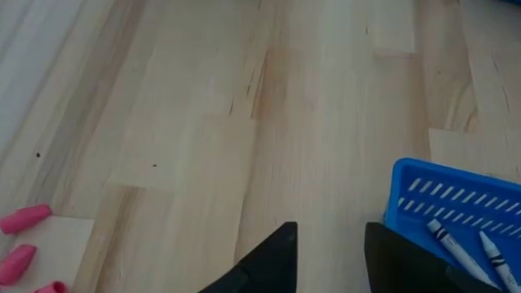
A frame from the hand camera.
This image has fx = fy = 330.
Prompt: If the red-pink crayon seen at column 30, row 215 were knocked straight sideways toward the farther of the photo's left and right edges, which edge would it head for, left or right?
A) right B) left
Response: A) right

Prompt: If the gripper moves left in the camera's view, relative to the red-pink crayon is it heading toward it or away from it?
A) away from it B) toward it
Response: B) toward it

